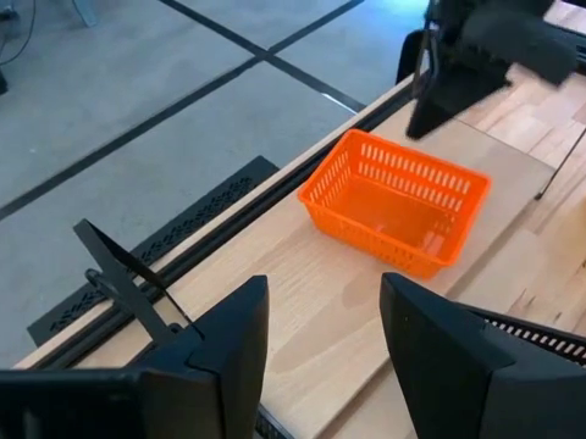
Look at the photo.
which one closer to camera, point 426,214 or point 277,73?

The nearer one is point 426,214.

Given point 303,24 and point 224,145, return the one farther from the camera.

Point 303,24 is the more distant one.

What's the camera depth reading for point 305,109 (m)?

It's roughly 1.95 m from the lens.

